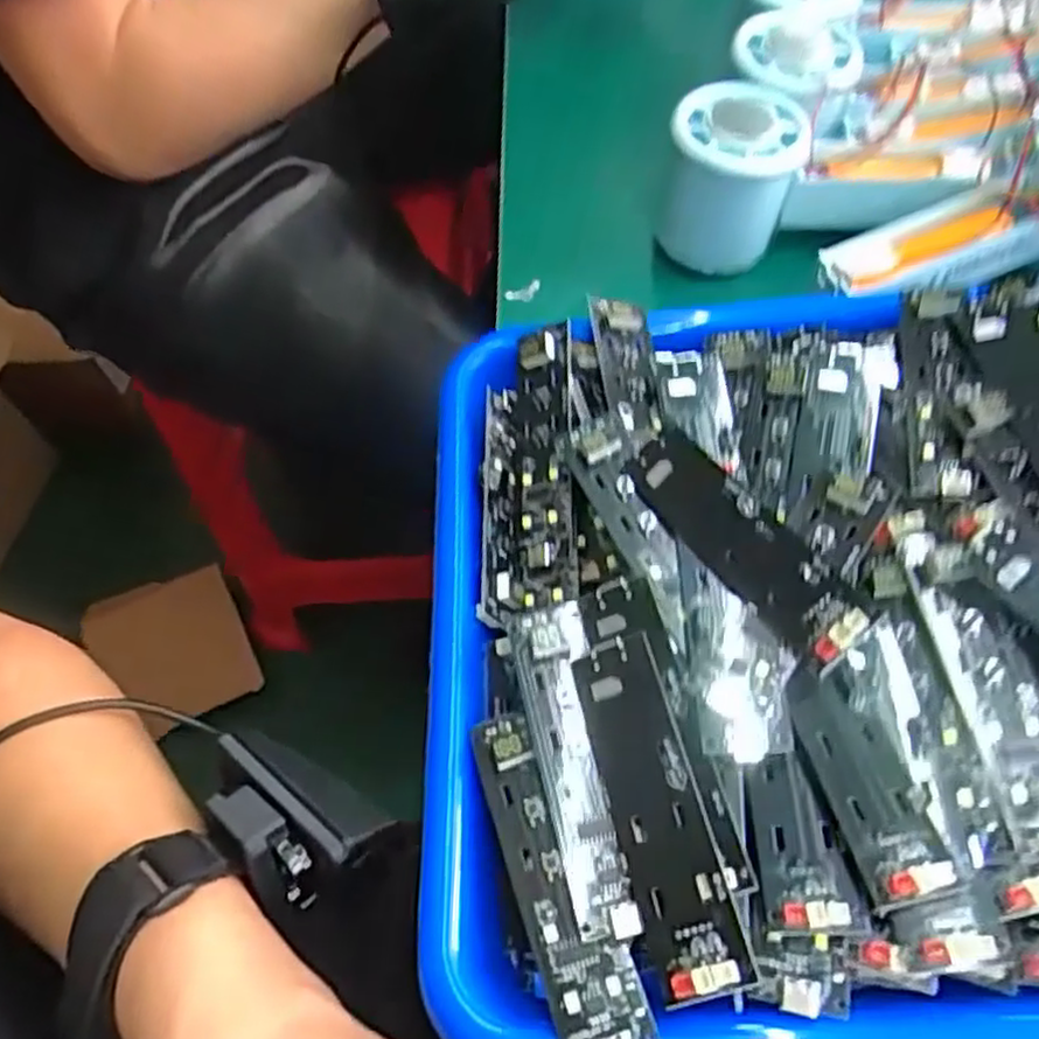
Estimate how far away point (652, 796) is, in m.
0.209
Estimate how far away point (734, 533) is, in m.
0.236
